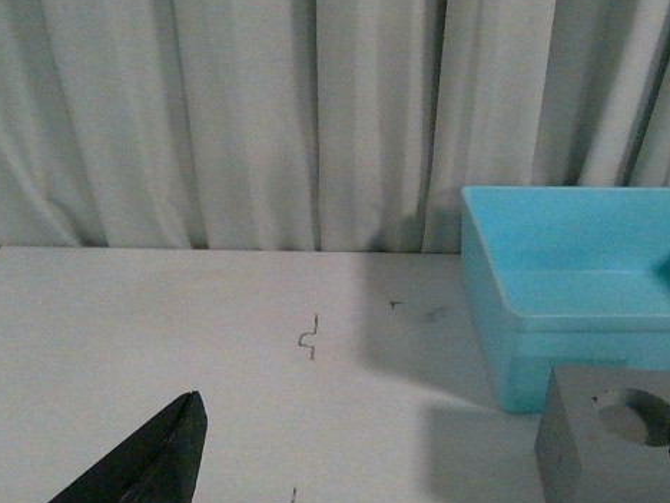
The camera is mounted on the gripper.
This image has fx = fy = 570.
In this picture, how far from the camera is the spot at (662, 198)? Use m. approximately 0.584 metres
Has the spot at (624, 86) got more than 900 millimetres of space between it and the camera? no
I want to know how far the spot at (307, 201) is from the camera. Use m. approximately 0.649 metres
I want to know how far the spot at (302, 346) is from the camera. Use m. approximately 0.531 metres
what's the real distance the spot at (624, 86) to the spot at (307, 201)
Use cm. approximately 35.1 centimetres
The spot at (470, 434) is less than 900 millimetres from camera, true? yes
